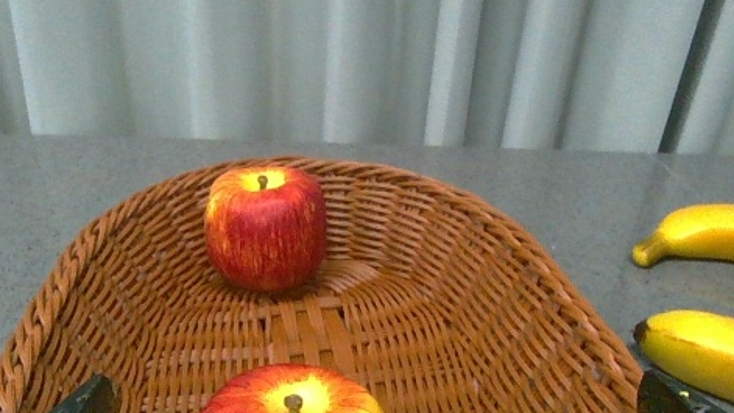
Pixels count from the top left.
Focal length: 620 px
1. Where is the banana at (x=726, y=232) relative to the red apple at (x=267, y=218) in the image, left or right?
right
2. Looking at the picture, would you say the apple basket at (x=437, y=303) is left or right of the banana?
left
3. If the apple basket at (x=437, y=303) were slid to the banana, which way would it move in the image, down or up?
up
4. The apple basket at (x=437, y=303) stays where it is. Does the red apple need to move up or down in the image to get there?
down
